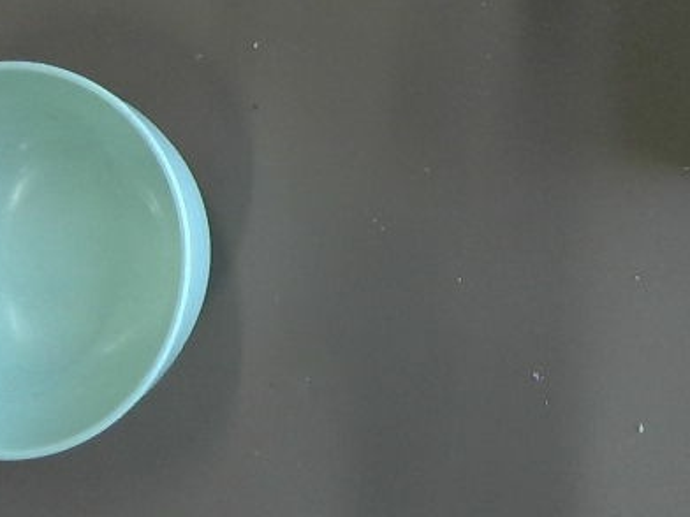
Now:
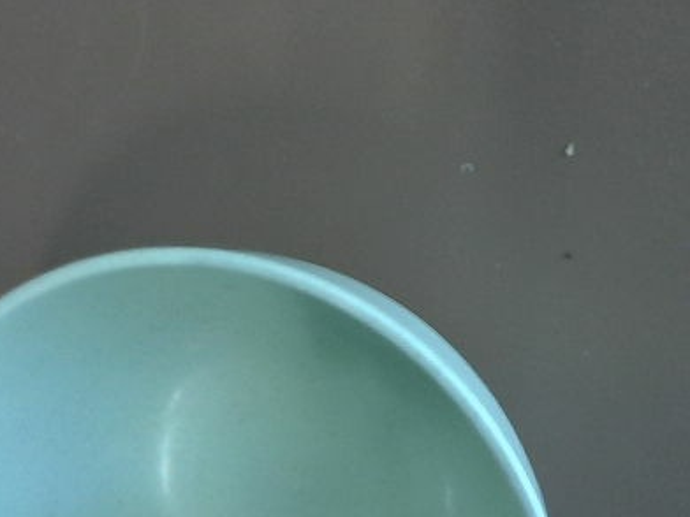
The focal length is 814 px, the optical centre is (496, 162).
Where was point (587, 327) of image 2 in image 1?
[264, 148]
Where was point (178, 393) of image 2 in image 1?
[24, 191]
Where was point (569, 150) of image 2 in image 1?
[255, 45]
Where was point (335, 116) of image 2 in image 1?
[126, 29]
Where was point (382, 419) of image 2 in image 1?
[144, 206]
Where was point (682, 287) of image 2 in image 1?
[317, 123]
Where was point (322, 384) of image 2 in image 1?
[110, 185]
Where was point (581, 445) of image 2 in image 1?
[261, 220]
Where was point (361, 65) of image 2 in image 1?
out of view
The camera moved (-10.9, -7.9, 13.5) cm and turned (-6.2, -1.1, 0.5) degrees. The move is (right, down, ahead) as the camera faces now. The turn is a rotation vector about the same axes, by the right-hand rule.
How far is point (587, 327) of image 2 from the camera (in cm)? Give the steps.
Match in image 1: (264, 148)
Lens distortion: small
Without the rotation = (264, 148) rotated by (6.2, 1.1, -0.5) degrees = (279, 62)
Disparity in x = 279 − 587 = -308 px
Pixels from centre = 279 − 496 = -217 px
Depth = (focal length × move right − pixels from centre × move ahead) / disparity = (814 × (-10.9) − (-217) × 13.5) / (-308) = (-8872.6 − (-2929.5)) / (-308) = -5943.1 / (-308) = 19.3 cm
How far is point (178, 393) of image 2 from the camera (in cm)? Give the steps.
Match in image 1: (24, 191)
Lens distortion: small
Without the rotation = (24, 191) rotated by (6.2, 1.1, -0.5) degrees = (44, 107)
Disparity in y = 107 − 393 = -286 px
Pixels from centre = 107 − 162 = -55 px
Depth = (focal length × move down − pixels from centre × move ahead) / disparity = (814 × (-7.9) − (-55) × 13.5) / (-286) = (-6430.6 − (-742.5)) / (-286) = -5688.1 / (-286) = 19.9 cm
